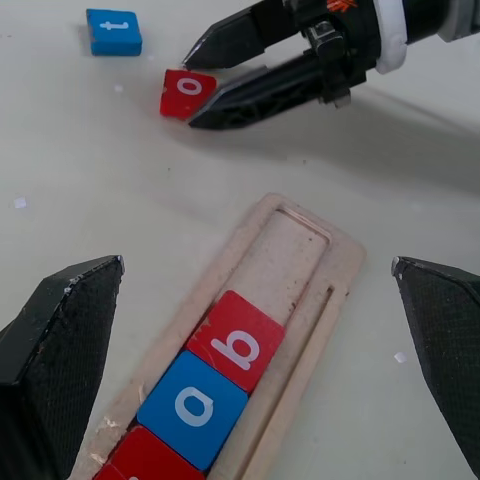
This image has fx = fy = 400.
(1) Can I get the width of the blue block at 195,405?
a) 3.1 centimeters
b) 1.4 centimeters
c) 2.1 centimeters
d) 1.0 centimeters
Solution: a
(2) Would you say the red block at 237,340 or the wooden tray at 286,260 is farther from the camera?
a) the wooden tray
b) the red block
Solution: a
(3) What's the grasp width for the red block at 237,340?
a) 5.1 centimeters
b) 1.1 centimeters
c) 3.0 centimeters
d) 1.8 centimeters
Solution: c
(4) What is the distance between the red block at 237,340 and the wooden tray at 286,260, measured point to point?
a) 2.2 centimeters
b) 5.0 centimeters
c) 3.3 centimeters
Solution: b
